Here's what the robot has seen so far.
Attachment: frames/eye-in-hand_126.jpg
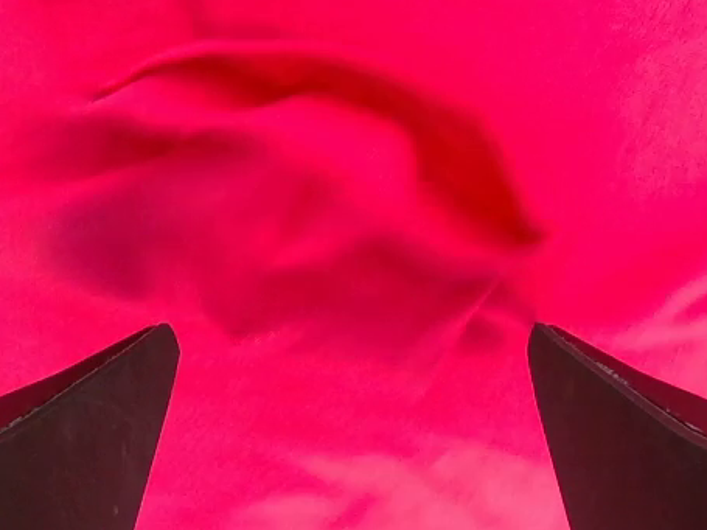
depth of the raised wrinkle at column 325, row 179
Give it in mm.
157 millimeters, roughly.
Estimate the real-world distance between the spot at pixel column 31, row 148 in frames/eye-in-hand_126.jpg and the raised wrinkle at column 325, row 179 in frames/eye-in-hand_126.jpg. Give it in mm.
It comes to 74 millimeters.
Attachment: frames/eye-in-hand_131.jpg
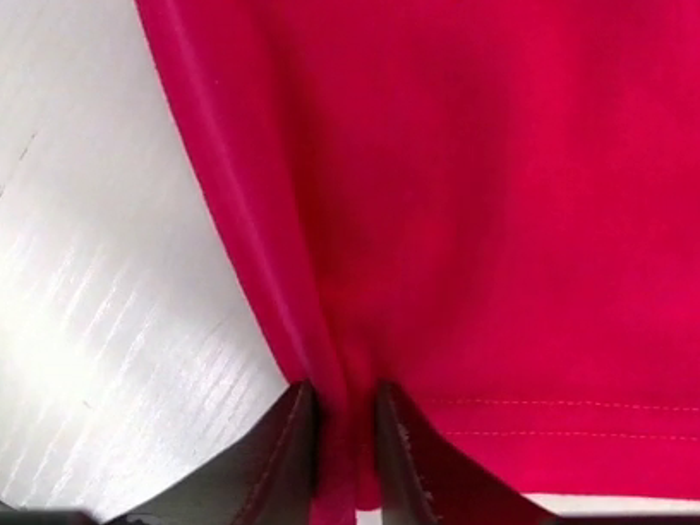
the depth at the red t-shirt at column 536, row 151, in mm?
It's about 137 millimeters away.
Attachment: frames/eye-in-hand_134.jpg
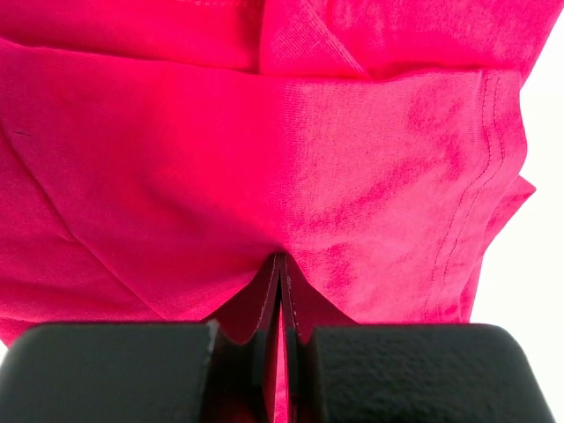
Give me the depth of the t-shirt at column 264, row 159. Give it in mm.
Around 120 millimeters.
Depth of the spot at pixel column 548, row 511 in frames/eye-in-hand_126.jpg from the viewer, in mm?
Approximately 184 millimeters.
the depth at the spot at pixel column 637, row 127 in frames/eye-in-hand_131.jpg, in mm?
136 millimeters or so.
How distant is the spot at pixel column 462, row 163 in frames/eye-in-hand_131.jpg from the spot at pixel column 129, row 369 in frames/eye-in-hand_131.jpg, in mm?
About 84 millimeters apart.
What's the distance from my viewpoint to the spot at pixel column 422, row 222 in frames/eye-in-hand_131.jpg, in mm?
I'd estimate 140 millimeters.
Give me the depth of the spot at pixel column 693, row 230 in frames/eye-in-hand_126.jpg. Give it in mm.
Somewhere near 161 millimeters.
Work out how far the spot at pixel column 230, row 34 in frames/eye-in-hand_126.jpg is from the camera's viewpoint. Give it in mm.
That's 148 millimeters.
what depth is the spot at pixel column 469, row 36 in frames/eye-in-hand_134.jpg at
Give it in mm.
127 millimeters or so.
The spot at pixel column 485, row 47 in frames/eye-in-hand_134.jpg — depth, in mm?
About 131 millimeters from the camera.
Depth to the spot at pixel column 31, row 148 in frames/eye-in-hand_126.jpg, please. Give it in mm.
The spot at pixel column 31, row 148 in frames/eye-in-hand_126.jpg sits about 153 millimeters away.
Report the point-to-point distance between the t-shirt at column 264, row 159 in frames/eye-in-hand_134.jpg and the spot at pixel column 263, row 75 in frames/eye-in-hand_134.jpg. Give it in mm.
27 millimeters
